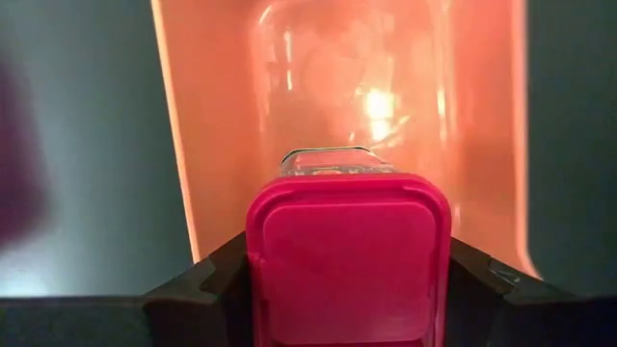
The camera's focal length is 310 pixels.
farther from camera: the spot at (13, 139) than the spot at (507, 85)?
yes
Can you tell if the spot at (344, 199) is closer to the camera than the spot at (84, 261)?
yes
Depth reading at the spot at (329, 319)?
Roughly 7.2 cm.
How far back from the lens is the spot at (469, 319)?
The camera is 6.8 cm from the spot at (469, 319).
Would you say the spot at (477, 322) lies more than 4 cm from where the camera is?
yes
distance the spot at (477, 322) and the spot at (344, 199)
~3.8 cm
